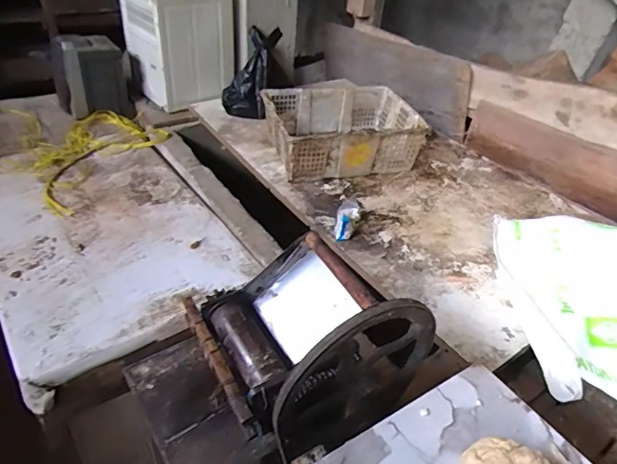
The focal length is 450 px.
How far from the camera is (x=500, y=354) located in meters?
0.937

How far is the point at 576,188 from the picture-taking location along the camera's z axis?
1.419 meters

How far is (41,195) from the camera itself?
4.248 ft

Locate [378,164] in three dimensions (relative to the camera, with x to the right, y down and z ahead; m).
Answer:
(0.224, -0.217, 1.443)

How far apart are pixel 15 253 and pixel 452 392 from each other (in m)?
1.028

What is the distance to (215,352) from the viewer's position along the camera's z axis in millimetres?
641

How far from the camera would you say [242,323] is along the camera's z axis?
66.8 cm

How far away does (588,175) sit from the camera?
54.33 inches

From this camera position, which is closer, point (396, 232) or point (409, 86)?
point (396, 232)

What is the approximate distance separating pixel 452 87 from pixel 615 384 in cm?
112.4

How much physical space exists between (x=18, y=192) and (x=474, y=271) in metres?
1.249

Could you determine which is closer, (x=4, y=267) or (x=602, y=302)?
(x=602, y=302)

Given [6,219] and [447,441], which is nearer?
[447,441]

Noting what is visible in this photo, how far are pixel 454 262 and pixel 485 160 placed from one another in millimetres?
595

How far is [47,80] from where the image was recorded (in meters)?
2.420

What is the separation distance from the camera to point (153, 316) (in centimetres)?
99.0

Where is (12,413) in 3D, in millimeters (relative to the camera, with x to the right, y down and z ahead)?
(-874, 534, 1363)

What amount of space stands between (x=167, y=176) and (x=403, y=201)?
28.71 inches

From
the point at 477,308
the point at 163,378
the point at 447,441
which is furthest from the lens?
the point at 477,308

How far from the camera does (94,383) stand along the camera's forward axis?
93.6 centimetres

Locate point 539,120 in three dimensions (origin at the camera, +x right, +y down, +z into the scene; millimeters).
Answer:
(747, -358, 1450)

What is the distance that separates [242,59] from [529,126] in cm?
106.9

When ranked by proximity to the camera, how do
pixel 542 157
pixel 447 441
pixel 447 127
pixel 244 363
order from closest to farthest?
pixel 447 441, pixel 244 363, pixel 542 157, pixel 447 127
